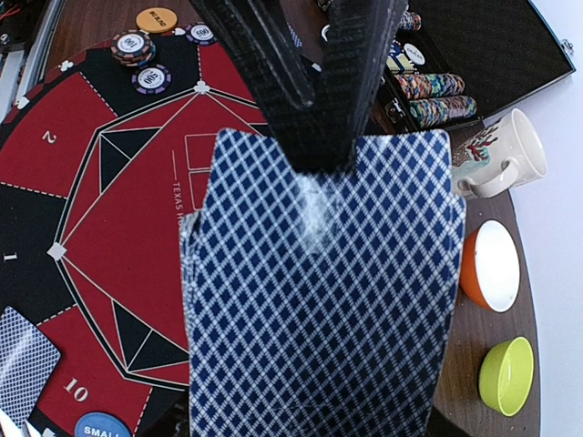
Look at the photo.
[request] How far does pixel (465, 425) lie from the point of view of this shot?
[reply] 0.315 meters.
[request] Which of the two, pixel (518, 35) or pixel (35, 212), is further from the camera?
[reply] Pixel (518, 35).
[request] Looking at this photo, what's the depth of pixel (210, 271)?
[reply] 0.066 meters.
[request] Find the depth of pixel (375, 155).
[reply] 0.067 meters.
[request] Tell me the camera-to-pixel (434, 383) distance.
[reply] 0.057 meters.
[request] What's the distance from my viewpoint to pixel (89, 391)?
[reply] 0.176 meters.
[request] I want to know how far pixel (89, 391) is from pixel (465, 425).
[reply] 0.447 meters.
